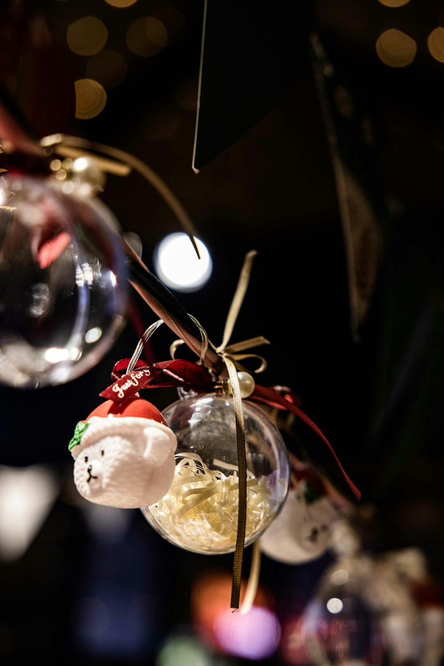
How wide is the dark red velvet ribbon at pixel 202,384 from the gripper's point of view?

Best guess: 0.4 inches.

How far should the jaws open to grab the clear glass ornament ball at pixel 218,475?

Somewhere near 3.0 inches.

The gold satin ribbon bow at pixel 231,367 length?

Maybe 7.2 inches.

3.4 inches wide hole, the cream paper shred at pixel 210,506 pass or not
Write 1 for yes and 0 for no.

1

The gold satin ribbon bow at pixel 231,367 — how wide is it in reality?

Best guess: 1.7 inches.

